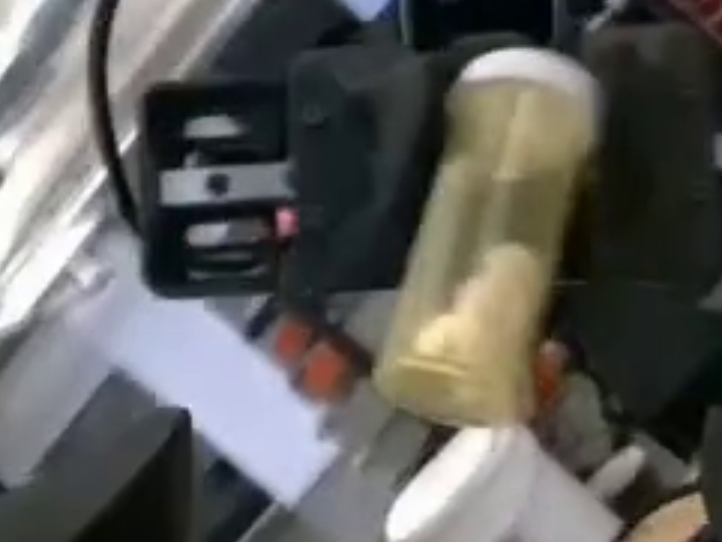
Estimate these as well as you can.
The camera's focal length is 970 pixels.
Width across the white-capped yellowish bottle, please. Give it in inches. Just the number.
1.0
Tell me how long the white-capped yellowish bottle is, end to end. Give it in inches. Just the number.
2.7
